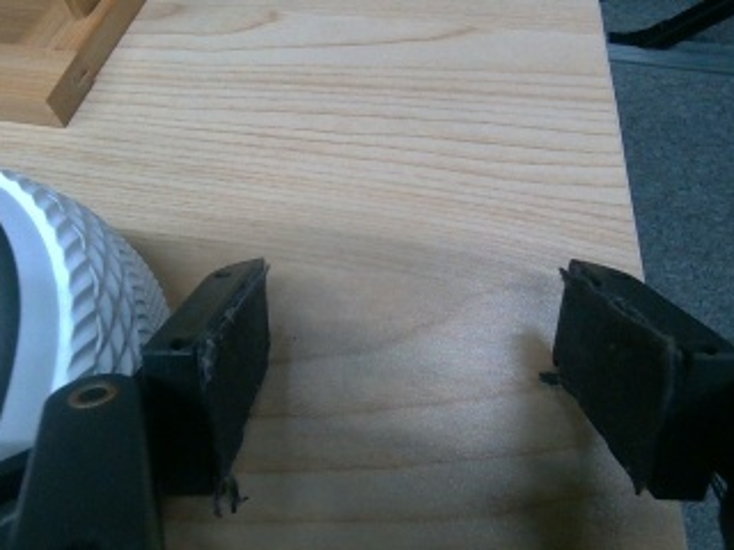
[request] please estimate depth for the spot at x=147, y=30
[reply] 163 mm.
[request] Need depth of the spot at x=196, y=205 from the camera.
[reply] 127 mm.
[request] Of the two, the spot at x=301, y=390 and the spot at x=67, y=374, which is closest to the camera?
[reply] The spot at x=67, y=374.
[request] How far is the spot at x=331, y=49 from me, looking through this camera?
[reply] 158 mm.
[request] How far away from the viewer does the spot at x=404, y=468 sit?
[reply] 96 mm.
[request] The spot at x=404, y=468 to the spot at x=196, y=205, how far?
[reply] 82 mm.
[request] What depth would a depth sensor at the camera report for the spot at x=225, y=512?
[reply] 93 mm.
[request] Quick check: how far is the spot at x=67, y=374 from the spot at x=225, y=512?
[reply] 44 mm.
